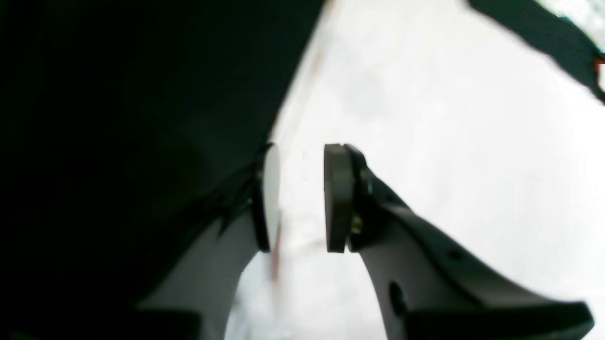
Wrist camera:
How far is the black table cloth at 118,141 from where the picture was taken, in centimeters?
15.7 centimeters
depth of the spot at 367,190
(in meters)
0.088 meters
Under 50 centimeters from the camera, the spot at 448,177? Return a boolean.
true
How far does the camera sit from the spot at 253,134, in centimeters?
18.2 centimeters
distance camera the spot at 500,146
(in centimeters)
24.4 centimeters
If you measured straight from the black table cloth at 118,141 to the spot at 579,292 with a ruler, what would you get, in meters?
0.375 meters
